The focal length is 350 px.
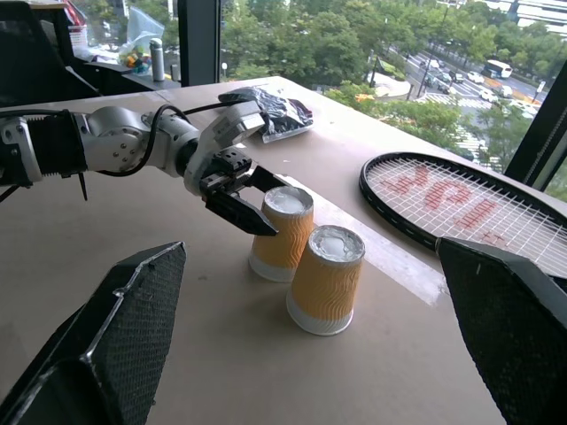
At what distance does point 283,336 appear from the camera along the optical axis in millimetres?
327

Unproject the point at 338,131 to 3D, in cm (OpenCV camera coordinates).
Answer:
(12.3, -16.6, 71.2)

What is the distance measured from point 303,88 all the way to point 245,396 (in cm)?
79.0

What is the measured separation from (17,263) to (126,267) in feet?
1.249

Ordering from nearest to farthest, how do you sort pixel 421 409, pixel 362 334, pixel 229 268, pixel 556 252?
pixel 421 409 < pixel 362 334 < pixel 229 268 < pixel 556 252

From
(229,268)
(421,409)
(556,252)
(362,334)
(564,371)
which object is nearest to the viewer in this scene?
(564,371)

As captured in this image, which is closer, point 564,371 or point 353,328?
point 564,371

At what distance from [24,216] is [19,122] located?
16.1cm

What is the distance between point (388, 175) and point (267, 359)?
0.377 meters

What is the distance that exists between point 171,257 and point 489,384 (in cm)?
8.2

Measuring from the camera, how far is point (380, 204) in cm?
49.5

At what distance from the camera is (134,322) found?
7.0cm

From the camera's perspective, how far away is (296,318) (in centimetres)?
33.9

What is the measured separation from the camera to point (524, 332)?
67 millimetres

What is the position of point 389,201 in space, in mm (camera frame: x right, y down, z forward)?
(162, -16, 509)

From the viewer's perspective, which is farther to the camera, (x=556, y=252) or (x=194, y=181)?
(x=556, y=252)

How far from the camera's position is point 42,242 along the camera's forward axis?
0.393 meters

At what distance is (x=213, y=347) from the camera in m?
0.313

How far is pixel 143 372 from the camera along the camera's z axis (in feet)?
0.242

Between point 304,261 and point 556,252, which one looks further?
point 556,252

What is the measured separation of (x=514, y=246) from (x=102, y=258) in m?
0.512

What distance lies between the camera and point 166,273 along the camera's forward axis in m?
0.088

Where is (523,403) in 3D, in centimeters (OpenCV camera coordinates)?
(4.8, 3.7, 6.7)
